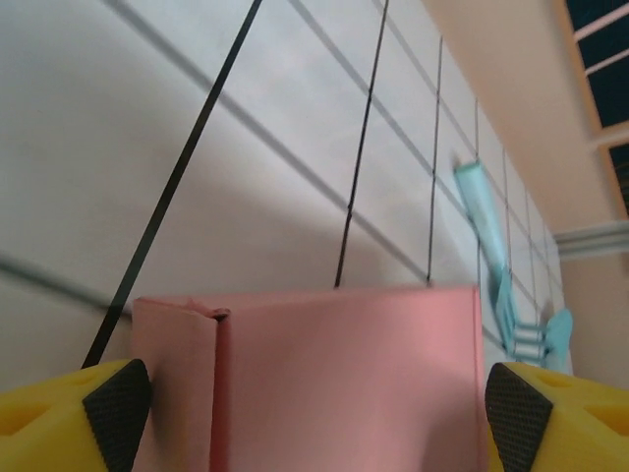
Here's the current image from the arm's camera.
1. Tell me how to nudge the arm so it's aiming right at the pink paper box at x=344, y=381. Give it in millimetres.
Right: 8 millimeters, down: 17 millimeters
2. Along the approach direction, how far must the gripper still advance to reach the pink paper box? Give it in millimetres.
16 millimeters
